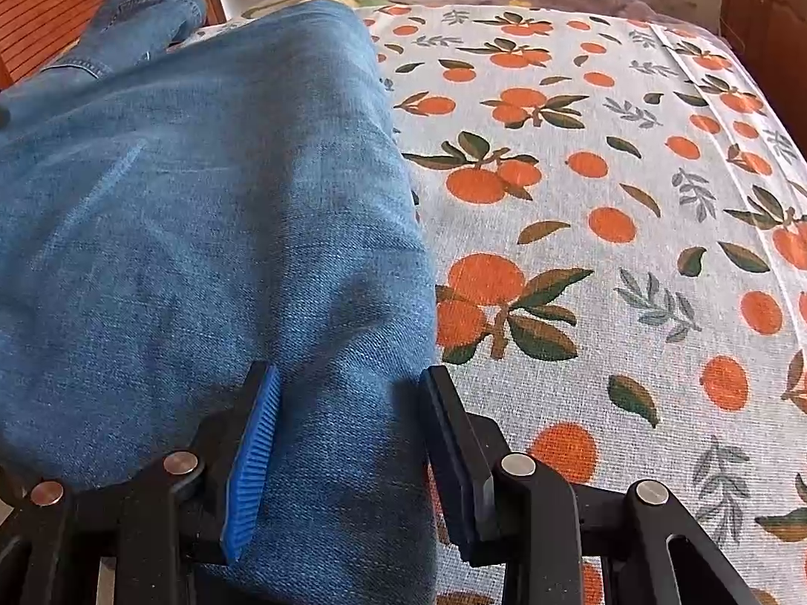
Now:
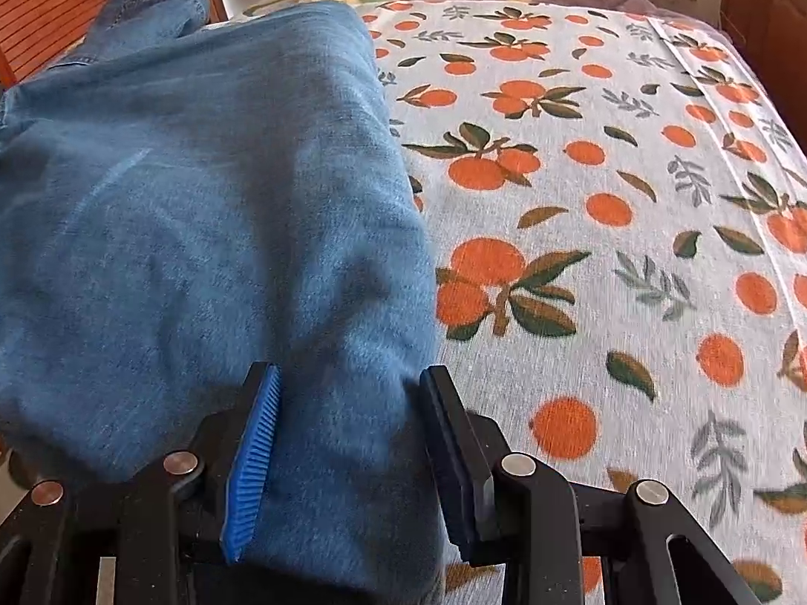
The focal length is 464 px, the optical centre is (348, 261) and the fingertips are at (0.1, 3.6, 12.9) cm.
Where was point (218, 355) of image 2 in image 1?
[208, 374]
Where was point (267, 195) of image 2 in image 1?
[263, 203]
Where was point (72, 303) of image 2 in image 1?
[58, 319]
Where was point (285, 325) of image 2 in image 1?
[278, 344]
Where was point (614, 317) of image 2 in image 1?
[616, 338]
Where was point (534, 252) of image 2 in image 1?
[535, 269]
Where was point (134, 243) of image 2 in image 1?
[124, 257]
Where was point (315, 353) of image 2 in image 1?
[309, 373]
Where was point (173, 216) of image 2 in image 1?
[164, 228]
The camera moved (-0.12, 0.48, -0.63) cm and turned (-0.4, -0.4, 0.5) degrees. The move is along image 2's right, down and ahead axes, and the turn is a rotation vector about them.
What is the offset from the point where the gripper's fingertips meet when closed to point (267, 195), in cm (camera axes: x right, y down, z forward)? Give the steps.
In image 1: (263, 203)
Lens distortion: small
With the camera's turn undone = (263, 203) rotated by (0.4, 0.4, -0.5) degrees = (266, 201)
Parallax in y = 201 − 195 = 6 px, too small to triangulate
Depth by eye ≈ 17.5 cm
Right of the camera = (x − centre x) × depth ÷ focal length = (267 − 348) × 17.5 ÷ 464 = -3.1 cm
Down from the camera = (y − centre y) × depth ÷ focal length = (195 − 261) × 17.5 ÷ 464 = -2.5 cm
Offset = (right, down, depth) − fingertips = (-3.1, -2.5, 17.5) − (0.1, 3.6, 12.9) = (-3.2, -6.1, 4.6) cm
Between the fingers? no
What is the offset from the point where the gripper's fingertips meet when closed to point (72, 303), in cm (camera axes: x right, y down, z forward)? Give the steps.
In image 1: (58, 319)
Lens distortion: too large to triangulate
Depth by eye ≈ 14.8 cm
Right of the camera ≈ -10.1 cm
Down from the camera ≈ 1.5 cm
Offset = (right, down, depth) − fingertips = (-10.1, 1.5, 14.8) − (0.1, 3.6, 12.9) = (-10.2, -2.1, 1.9) cm
Between the fingers? no
